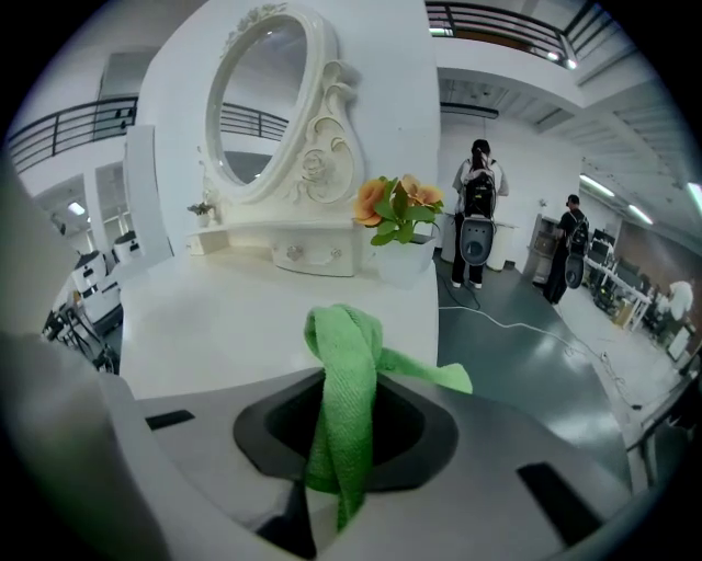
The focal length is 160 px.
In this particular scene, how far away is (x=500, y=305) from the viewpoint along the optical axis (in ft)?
4.440

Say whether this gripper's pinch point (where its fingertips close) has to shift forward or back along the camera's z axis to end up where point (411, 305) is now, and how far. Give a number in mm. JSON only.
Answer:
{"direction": "forward", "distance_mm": 86}

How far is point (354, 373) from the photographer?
0.082 m

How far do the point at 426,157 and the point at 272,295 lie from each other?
35.1 centimetres

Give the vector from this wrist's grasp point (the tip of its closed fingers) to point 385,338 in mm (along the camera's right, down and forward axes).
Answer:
(39, -3, 45)

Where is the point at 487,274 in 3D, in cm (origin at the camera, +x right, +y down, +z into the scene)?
(187.1, -15.0, 189.5)

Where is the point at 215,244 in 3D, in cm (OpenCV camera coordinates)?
(-47.9, -14.3, 47.8)

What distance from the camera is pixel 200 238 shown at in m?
0.423

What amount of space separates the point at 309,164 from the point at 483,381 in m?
1.306

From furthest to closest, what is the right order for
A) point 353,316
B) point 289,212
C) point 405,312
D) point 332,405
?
point 289,212
point 405,312
point 353,316
point 332,405

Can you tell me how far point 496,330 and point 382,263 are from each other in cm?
151.4

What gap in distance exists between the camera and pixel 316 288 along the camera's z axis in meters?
0.231

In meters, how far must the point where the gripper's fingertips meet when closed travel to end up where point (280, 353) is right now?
0.067

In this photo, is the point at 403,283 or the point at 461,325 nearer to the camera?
the point at 403,283

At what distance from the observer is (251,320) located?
0.175 m

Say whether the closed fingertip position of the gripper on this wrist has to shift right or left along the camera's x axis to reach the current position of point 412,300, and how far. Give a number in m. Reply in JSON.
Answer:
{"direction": "right", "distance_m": 0.084}

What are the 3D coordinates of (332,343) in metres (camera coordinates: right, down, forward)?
(-0.011, 0.034, 0.093)

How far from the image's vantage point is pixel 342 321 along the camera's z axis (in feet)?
0.327

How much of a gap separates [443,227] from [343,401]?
256.8cm

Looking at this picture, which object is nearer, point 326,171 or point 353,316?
point 353,316

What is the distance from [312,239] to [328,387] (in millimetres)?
204

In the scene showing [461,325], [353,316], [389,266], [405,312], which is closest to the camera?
[353,316]

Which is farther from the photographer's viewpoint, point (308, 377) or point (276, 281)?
point (276, 281)

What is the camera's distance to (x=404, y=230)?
161 millimetres

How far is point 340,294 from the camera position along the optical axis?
0.718 feet

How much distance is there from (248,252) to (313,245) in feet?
0.970

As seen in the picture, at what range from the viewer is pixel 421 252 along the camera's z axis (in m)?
0.181
